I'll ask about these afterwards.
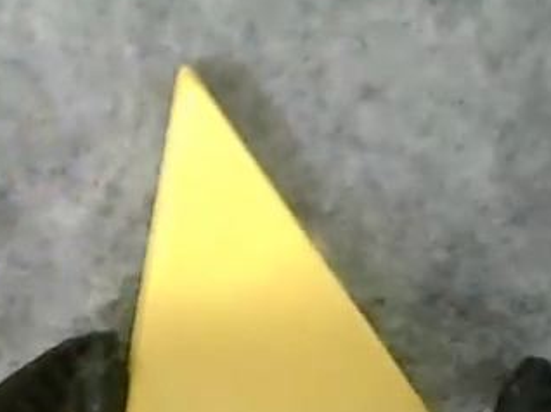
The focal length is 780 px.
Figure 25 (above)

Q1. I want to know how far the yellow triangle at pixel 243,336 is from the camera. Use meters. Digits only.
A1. 0.10

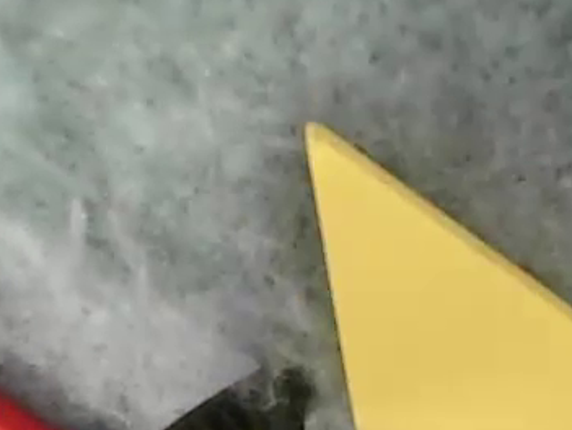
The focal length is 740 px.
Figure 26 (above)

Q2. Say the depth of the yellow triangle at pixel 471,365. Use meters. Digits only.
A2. 0.10

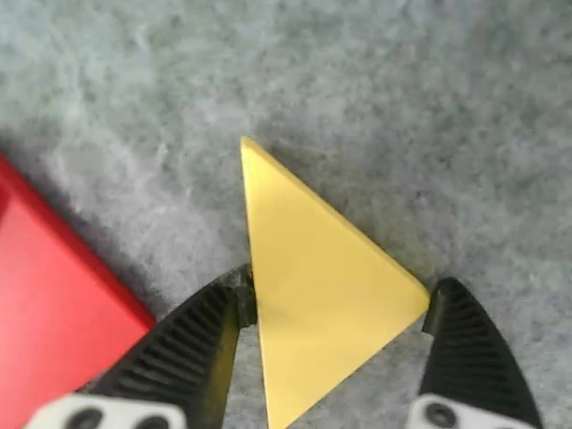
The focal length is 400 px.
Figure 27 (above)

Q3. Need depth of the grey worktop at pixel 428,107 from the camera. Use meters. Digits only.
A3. 0.09

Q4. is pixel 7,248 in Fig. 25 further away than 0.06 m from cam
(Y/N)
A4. Y

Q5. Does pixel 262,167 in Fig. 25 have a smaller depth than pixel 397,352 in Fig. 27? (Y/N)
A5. Y

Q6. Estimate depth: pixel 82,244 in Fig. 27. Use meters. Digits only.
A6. 0.11

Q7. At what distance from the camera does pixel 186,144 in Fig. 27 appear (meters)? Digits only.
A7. 0.10

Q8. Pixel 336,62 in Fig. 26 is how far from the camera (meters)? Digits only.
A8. 0.09

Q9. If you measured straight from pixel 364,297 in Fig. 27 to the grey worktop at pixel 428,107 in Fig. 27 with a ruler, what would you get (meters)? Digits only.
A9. 0.05

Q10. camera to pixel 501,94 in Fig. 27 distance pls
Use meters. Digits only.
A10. 0.09

